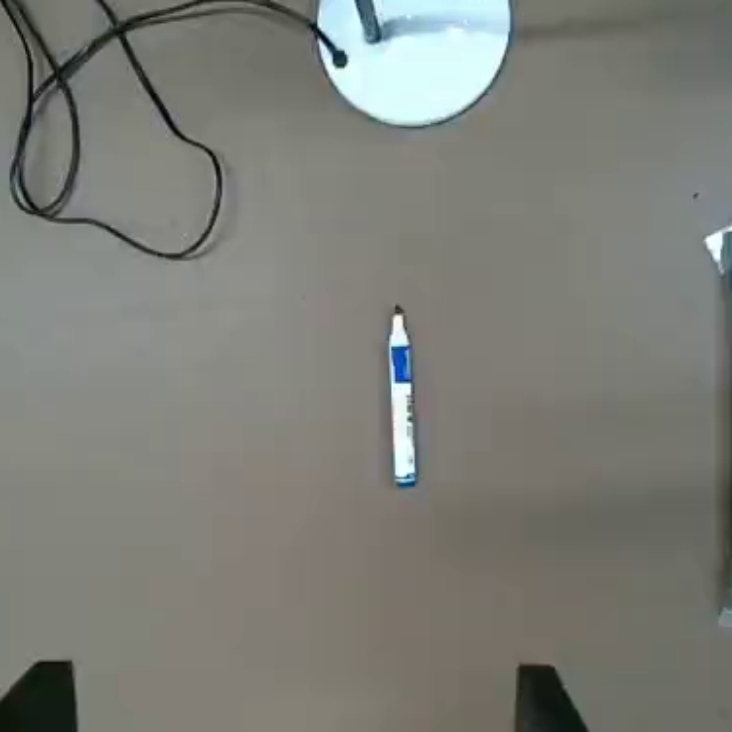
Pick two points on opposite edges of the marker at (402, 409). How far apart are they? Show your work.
Physical size ≈ 13.5 cm
Edges: (398, 306), (405, 485)
Apparent size = sqrt((405 - 398)^2 + (485 - 306)^2) = 179 px
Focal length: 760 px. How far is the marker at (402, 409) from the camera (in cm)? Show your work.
Distance = focal length * physical size / apparent size = 760 * 13.5 / 179 = 57.3 cm
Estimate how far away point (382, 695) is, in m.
0.607
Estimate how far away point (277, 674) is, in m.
0.609
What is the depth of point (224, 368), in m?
0.587
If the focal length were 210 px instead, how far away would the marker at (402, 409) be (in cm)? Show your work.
Distance = focal length * physical size / apparent size = 210 * 13.5 / 179 = 15.8 cm
